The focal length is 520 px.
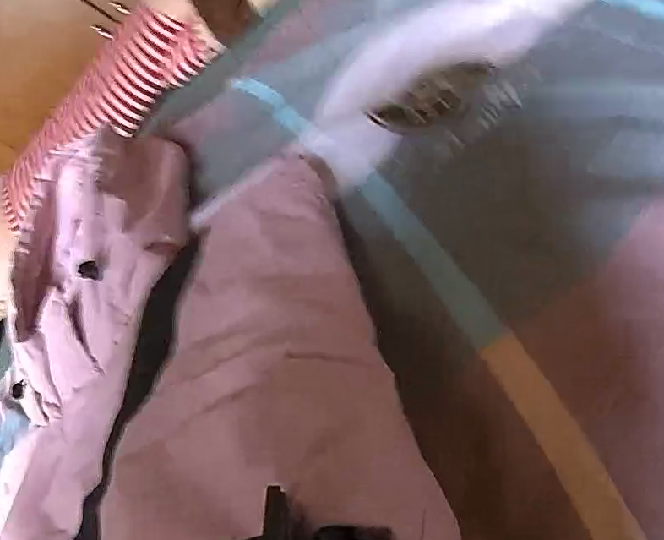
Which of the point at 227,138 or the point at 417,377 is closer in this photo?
the point at 417,377

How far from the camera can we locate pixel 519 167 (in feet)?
0.767

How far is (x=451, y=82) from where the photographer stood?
0.303 m

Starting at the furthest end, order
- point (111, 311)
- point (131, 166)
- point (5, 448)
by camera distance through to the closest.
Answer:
point (5, 448)
point (131, 166)
point (111, 311)

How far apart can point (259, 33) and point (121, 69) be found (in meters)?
0.284

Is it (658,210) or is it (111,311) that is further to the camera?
(111,311)

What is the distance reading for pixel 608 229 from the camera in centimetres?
18.6

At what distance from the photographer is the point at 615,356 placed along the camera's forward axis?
16.0 centimetres

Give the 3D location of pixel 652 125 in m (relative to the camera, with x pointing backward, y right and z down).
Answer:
(-0.194, 0.141, -0.071)

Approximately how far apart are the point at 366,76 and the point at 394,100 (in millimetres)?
56

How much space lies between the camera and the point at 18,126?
3.377 ft

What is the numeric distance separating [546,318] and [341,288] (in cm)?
8.4

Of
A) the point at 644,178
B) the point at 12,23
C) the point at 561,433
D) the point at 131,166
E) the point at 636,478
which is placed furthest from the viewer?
the point at 12,23

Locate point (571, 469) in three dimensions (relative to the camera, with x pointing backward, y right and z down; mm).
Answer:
(-150, 81, 63)

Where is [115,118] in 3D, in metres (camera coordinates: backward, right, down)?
(-0.845, -0.375, -0.283)

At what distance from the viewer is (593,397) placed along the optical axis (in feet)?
0.519

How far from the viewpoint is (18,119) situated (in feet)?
3.344

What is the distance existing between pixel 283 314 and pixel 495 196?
0.374ft

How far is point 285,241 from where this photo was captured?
0.803ft

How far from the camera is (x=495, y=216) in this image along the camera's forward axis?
0.228 metres

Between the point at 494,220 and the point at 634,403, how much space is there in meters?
0.106

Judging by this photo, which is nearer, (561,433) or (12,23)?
(561,433)

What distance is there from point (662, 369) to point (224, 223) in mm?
222
